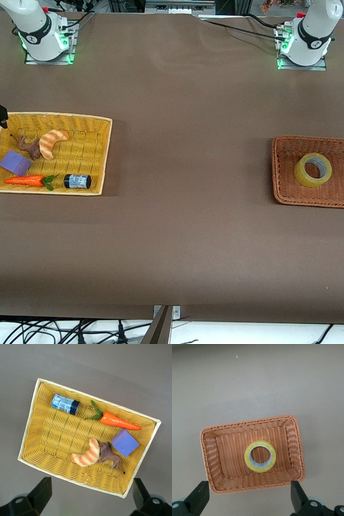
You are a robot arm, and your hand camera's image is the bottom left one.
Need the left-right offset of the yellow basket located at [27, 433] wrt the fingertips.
My estimate is 0.23 m to the left.
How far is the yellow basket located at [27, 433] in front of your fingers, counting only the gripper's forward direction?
Roughly 0.28 m ahead of the tips.
